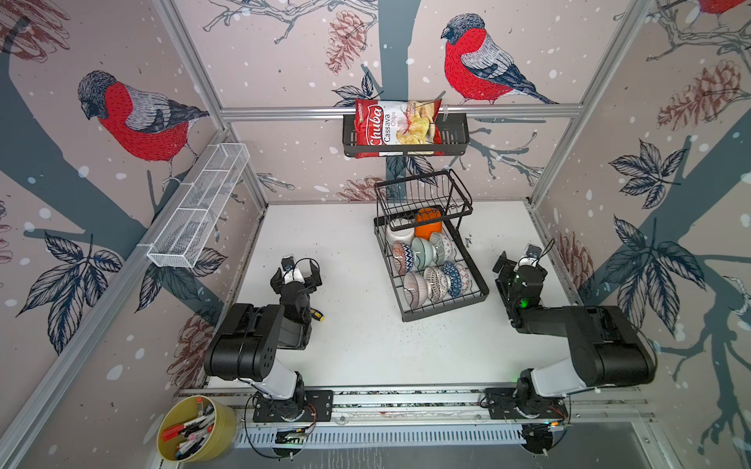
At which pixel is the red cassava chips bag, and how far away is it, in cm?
(377, 123), 89.6 cm
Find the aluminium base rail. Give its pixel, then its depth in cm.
(420, 416), 73.5 cm
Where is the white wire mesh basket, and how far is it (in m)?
(182, 239), 0.717 m
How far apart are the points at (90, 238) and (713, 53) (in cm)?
128.6
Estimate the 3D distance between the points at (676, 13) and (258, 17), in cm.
101.9
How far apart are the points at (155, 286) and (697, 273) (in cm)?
125.1
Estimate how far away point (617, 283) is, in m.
0.835
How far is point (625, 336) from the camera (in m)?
0.469
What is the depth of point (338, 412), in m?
0.740
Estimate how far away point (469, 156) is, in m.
1.107
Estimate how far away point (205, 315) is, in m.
0.890
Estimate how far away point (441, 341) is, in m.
0.877
